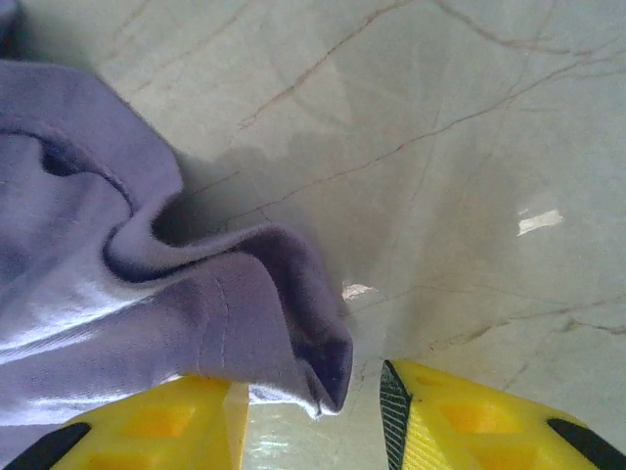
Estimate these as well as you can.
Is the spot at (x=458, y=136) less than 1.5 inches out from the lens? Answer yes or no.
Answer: No
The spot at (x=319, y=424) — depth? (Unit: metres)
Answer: 0.108 metres
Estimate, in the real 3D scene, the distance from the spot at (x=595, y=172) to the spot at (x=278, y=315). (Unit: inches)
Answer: 2.5 inches
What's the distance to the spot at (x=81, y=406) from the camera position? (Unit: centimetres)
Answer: 9.5 centimetres
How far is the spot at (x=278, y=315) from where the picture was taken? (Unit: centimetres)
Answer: 8.1 centimetres
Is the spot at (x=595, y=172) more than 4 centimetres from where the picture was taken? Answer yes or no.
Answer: Yes
